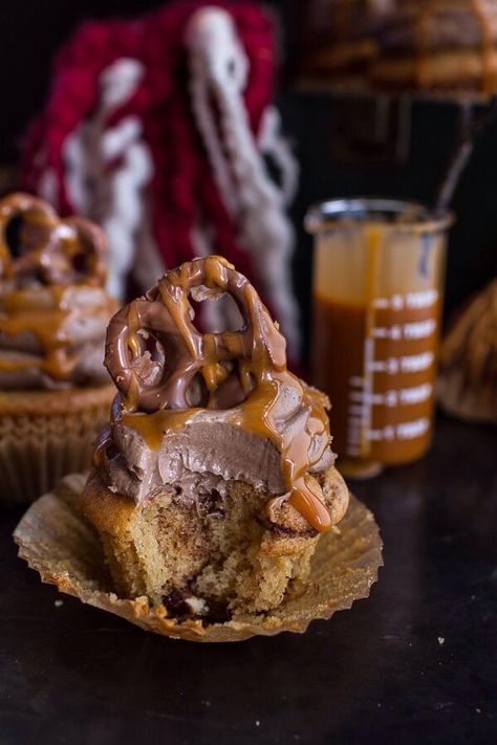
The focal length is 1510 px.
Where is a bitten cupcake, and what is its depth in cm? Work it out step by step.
Position in the image: (209, 454)
Edges: (193, 262), (224, 617)
Size in the image = √((224 - 193)² + (617 - 262)²) = 356 px
Actual size ≈ 10.0 cm
Distance from the camera = focal length · actual size / size in the image = 1510 · 10.0 / 356 = 42.4 cm
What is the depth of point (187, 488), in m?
0.427
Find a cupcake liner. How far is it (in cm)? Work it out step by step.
Position in the image: (92, 581)
Edges: (20, 555), (369, 587)
Size in the image = √((369 - 20)² + (587 - 555)²) = 350 px
Actual size ≈ 10.3 cm
Distance from the camera = focal length · actual size / size in the image = 1510 · 10.3 / 350 = 44.4 cm
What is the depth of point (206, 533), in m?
0.437
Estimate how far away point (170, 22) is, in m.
0.597
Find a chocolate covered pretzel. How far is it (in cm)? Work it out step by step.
Position in the image: (191, 348)
Edges: (107, 367), (271, 319)
Size in the image = √((271 - 107)² + (367 - 319)²) = 171 px
Actual size ≈ 4.8 cm
Distance from the camera = focal length · actual size / size in the image = 1510 · 4.8 / 171 = 42.4 cm
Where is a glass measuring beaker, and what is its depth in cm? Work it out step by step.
Position in the image: (376, 325)
Edges: (374, 199), (376, 469)
Size in the image = √((376 - 374)² + (469 - 199)²) = 270 px
Actual size ≈ 10.1 cm
Distance from the camera = focal length · actual size / size in the image = 1510 · 10.1 / 270 = 56.5 cm
